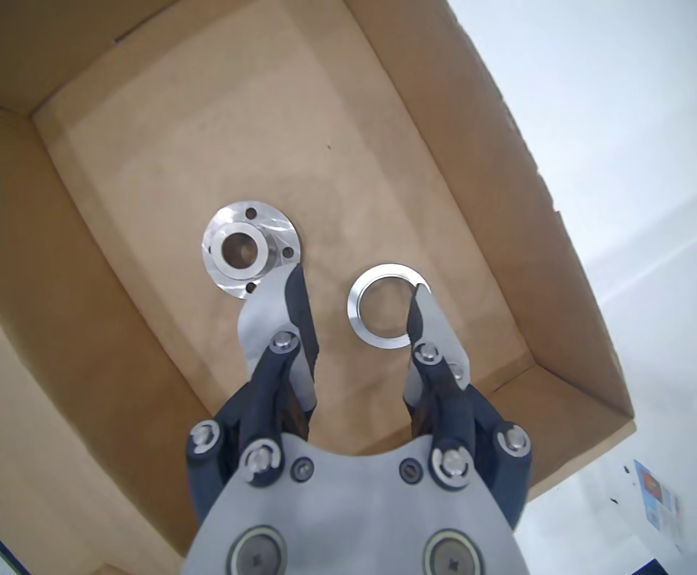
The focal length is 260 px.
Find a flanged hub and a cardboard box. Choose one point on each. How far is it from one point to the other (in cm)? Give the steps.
Flanged hub: at (272, 229), depth ≈ 15.2 cm
Cardboard box: at (218, 136), depth ≈ 14.8 cm
Offset in the image plane ≈ 6.3 cm
Depth offset = 15.2 - 14.8 = 0.4 cm
Straight-line distance = √(offset in the image plane² + depth offset²) = √(6.3² + 0.4²) = 6.3 cm
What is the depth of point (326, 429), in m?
0.174
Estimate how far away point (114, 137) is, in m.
0.146
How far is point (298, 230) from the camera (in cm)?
15.6
